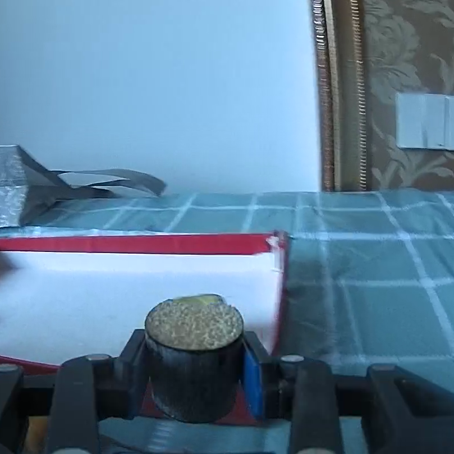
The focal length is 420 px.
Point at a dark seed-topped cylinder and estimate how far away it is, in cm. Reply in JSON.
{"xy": [195, 335], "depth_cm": 12.1}
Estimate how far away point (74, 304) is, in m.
0.339
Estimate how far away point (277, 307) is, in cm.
24.9
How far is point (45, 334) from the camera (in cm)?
29.9
